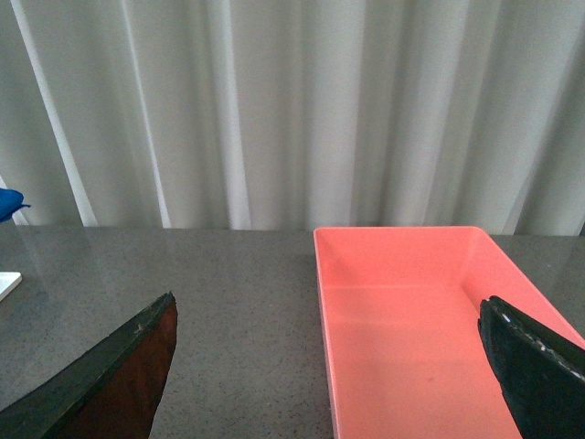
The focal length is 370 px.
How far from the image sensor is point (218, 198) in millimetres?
743

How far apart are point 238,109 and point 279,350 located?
38.2cm

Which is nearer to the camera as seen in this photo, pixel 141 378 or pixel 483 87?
pixel 141 378

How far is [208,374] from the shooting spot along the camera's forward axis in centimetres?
42.8

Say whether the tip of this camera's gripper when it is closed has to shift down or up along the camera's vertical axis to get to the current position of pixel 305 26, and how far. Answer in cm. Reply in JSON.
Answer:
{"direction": "up", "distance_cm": 32.9}

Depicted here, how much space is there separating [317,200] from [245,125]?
20.0cm

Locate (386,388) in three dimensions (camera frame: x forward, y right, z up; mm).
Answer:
(405, 104, -184)

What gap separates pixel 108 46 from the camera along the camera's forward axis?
59.3 cm

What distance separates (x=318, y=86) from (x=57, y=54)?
421 mm

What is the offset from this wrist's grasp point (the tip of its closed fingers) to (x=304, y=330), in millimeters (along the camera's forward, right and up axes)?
(388, 8, -121)

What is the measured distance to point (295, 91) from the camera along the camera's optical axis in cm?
62.0

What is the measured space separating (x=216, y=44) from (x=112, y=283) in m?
0.418

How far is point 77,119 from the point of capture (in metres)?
0.630

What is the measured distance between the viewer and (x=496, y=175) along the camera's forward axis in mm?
657

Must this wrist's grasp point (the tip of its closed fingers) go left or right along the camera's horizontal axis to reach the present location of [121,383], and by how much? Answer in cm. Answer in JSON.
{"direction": "left", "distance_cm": 4.3}

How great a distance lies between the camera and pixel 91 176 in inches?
27.23

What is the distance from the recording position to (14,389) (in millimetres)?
412

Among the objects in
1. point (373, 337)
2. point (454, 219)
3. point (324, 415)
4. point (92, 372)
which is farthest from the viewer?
point (454, 219)

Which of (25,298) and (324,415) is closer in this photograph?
(324,415)

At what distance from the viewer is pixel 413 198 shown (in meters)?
0.677

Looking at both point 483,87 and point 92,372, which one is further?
point 483,87

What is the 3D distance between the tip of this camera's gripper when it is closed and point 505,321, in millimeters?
46

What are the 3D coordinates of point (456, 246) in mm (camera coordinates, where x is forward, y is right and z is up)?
(538, 243, -33)

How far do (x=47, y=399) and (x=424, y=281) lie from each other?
566mm

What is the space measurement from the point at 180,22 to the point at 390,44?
0.333 meters

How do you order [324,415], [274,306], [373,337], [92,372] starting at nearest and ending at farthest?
[92,372] → [324,415] → [373,337] → [274,306]

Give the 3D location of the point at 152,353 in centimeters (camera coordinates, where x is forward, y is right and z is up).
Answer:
(8.5, -3.3, -3.1)
